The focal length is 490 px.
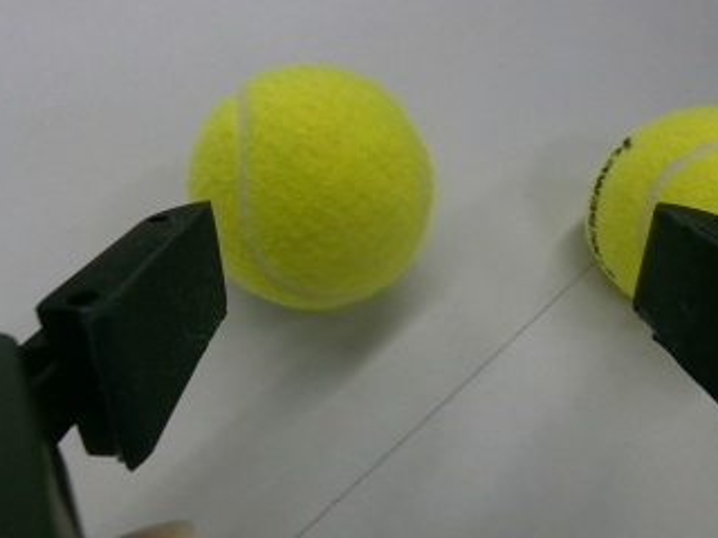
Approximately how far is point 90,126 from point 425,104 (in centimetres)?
12.9

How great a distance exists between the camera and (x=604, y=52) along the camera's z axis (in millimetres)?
241

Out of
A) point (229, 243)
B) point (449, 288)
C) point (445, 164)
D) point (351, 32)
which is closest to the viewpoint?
point (229, 243)

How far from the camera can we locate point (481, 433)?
0.465ft

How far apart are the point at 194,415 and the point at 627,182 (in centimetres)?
14.2

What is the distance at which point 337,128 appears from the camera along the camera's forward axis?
0.357 ft

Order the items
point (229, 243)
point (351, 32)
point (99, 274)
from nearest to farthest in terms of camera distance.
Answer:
point (99, 274), point (229, 243), point (351, 32)

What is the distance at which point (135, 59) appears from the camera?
0.205 meters

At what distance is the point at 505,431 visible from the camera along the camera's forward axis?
14.3cm

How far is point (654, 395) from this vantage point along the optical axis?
152 millimetres

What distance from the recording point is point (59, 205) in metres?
0.168

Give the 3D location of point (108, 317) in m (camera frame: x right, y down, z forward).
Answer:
(-0.032, 0.006, 0.066)

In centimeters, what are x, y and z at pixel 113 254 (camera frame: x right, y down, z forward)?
(-3.8, -0.2, 7.9)

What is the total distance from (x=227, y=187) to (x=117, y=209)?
7.6cm

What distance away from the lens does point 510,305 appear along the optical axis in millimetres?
164

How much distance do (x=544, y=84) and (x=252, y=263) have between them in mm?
175

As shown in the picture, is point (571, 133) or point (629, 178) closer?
point (629, 178)

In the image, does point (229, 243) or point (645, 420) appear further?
point (645, 420)

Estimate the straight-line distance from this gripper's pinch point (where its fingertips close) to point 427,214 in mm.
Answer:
29

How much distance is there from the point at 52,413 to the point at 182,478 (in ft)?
0.241

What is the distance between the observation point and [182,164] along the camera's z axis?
0.180 meters

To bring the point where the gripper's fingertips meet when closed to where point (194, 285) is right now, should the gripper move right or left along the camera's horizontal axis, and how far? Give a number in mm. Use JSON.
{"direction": "left", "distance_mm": 43}

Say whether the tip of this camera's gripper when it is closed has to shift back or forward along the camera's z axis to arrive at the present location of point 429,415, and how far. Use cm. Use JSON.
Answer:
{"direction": "forward", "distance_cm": 3.6}

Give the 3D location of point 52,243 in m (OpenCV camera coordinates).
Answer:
(-0.096, -0.008, 0.161)

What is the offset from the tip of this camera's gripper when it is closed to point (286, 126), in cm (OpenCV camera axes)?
(-2.9, -2.7, 0.1)

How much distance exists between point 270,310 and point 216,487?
52 mm
